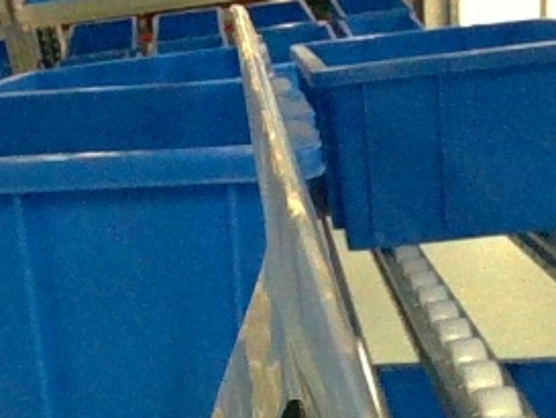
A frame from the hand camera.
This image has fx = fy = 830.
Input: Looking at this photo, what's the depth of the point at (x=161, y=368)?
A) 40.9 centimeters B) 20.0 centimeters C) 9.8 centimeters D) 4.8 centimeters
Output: A
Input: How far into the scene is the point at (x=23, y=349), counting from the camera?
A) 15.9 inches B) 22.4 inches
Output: A
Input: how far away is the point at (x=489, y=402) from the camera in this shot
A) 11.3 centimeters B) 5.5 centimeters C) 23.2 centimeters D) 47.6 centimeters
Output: D
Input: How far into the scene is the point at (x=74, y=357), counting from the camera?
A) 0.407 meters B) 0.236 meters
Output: A
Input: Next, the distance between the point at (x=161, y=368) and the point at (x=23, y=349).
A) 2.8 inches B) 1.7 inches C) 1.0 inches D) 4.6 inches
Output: A
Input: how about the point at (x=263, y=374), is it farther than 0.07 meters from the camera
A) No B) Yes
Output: B
